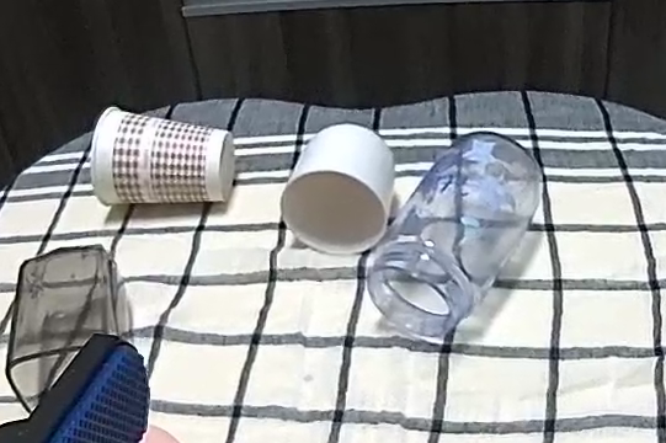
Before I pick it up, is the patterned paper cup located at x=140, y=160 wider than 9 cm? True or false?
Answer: False
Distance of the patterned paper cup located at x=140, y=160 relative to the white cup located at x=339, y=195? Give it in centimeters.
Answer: About 15.2 cm
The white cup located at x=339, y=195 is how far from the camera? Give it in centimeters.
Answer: About 46.3 cm
